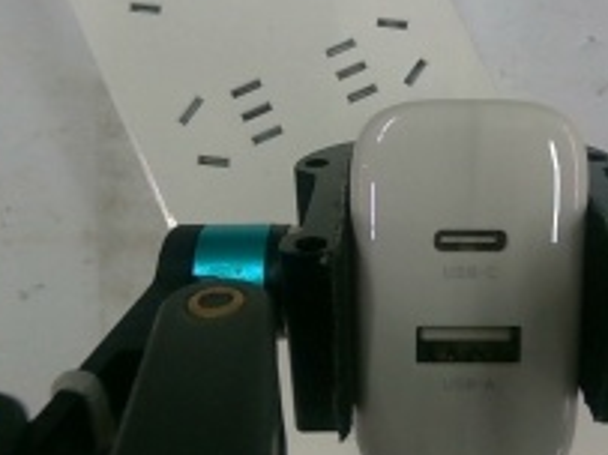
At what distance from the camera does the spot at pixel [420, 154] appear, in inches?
Roughly 3.6in.

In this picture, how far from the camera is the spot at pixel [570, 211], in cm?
Roughly 8.8cm.

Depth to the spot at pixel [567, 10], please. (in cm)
The camera is 18.8cm from the spot at pixel [567, 10].

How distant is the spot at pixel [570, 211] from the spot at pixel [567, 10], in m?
Close to 0.125m.

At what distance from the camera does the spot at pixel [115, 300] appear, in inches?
Depth: 7.5in.

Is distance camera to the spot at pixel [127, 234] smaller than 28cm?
yes

